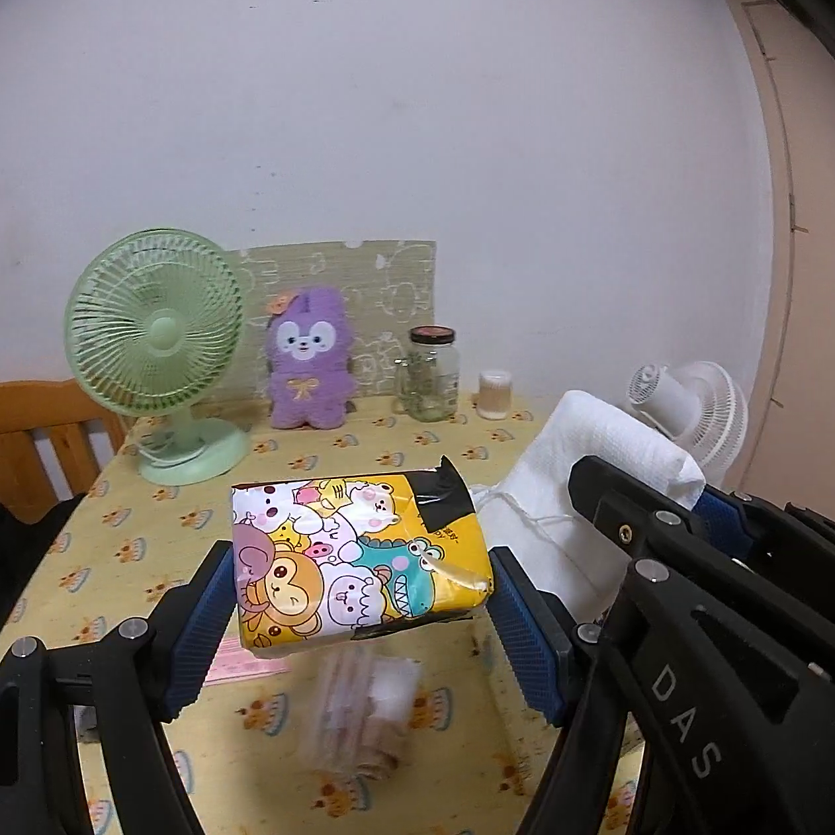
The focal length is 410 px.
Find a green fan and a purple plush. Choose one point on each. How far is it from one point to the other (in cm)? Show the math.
Green fan: at (157, 349), depth ≈ 38.4 cm
Purple plush: at (309, 362), depth ≈ 59.7 cm
Offset across the image ≈ 14.0 cm
Depth offset = 59.7 - 38.4 = 21.3 cm
Straight-line distance = √(offset across the image² + depth offset²) = √(14.0² + 21.3²) = 25.5 cm
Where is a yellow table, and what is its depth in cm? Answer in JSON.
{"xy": [355, 462], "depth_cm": 54.2}
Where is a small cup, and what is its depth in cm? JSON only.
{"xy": [495, 395], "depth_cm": 62.9}
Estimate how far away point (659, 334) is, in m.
0.730
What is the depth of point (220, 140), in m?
0.503
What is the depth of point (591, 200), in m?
0.592
